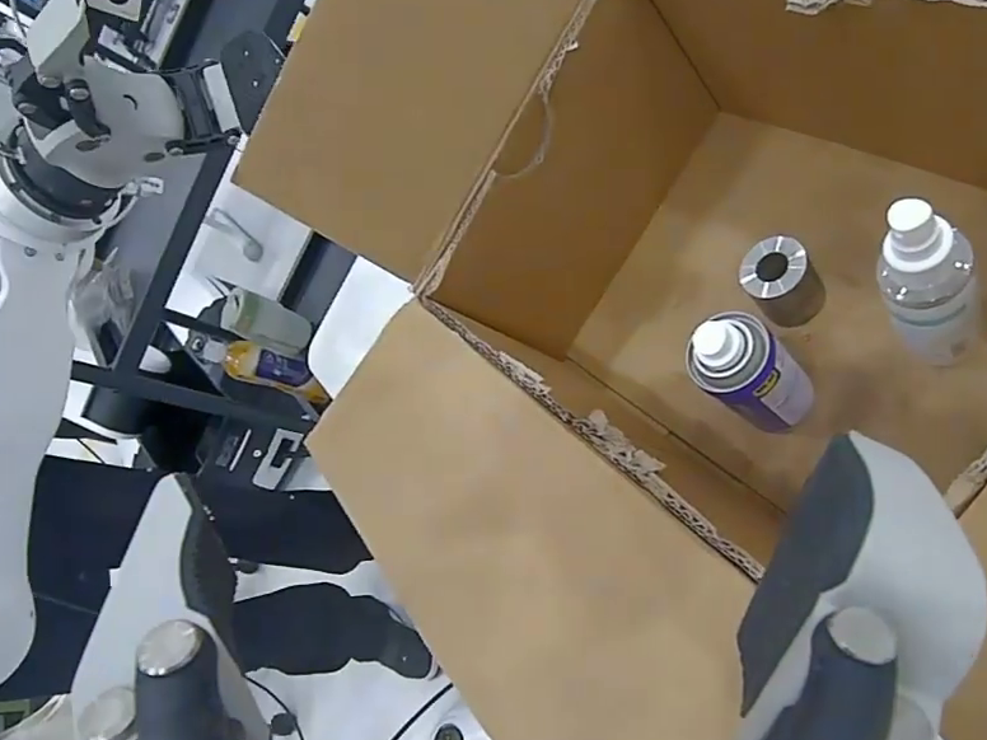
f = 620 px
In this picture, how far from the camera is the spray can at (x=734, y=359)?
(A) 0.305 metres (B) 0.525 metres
A
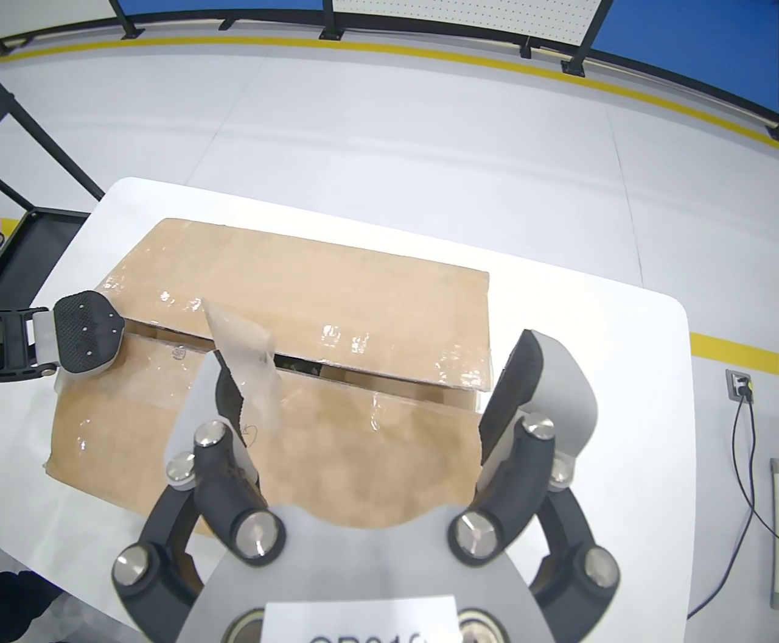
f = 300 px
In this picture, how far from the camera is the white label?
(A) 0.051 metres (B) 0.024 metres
A
